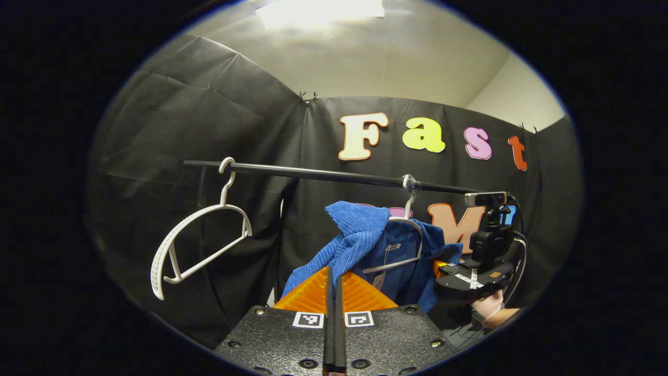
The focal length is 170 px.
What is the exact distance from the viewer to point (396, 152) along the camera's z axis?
29.69 inches

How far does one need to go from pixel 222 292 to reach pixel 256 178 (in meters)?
0.588

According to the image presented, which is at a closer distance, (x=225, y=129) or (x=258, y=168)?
(x=258, y=168)

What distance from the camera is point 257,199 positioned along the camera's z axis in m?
0.689

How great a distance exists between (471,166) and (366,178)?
70.6cm

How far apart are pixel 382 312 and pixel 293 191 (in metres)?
0.885

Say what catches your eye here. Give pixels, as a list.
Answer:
- empty hanger (201,242)
- blue corduroy shirt (360,237)

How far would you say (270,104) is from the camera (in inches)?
27.48

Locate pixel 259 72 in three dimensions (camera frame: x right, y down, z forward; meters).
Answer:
(-0.367, -0.661, 0.560)

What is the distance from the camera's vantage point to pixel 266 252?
726 millimetres

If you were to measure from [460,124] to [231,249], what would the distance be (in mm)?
1280

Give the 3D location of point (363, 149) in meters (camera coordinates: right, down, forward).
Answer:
(0.152, -0.240, 0.814)

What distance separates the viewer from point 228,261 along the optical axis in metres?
0.505

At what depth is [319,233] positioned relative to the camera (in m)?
0.816

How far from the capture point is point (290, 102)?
33.51 inches

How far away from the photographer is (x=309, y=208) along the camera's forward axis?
2.821 ft

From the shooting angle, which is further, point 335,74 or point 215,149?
point 335,74
